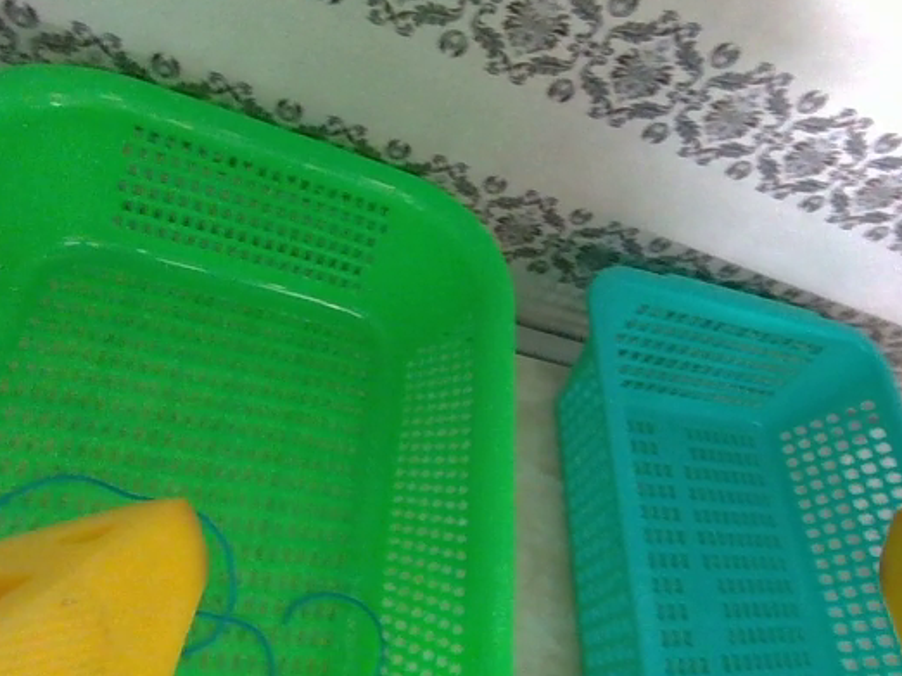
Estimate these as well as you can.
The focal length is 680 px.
[request] gripper to the green basket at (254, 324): go left or go right? Tell me briefly.
[reply] Left, I think.
[request] How far from the camera would you say the green basket is? Round it. Tell me briefly.
[reply] Maybe 38 cm.
